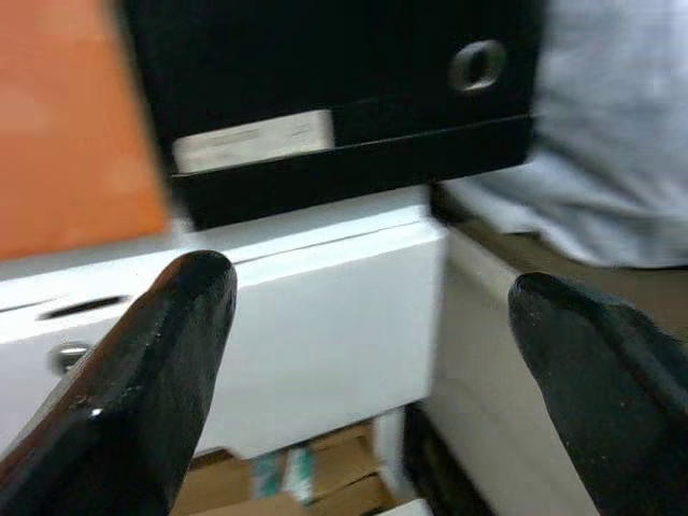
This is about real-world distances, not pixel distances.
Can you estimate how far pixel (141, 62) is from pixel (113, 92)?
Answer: around 1.8 cm
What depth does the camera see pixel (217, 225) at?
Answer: around 22.5 cm
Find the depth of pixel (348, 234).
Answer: around 26.3 cm
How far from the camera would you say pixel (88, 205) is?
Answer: around 20.4 cm
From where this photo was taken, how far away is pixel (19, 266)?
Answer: around 21.3 cm
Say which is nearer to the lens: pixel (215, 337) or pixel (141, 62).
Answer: pixel (215, 337)
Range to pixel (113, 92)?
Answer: around 18.3 cm
